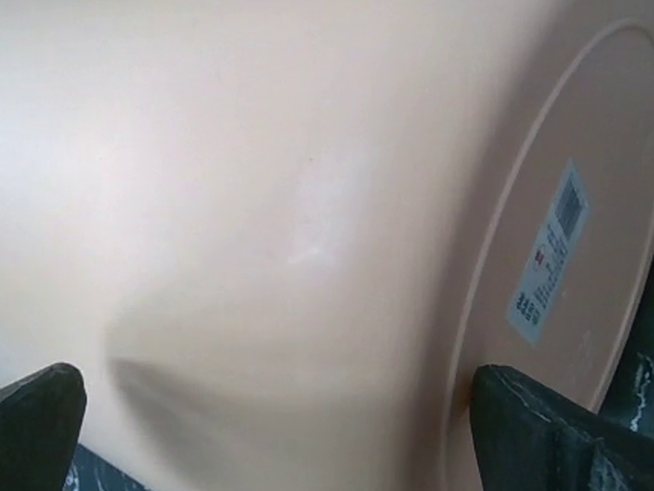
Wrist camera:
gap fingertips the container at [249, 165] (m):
0.046
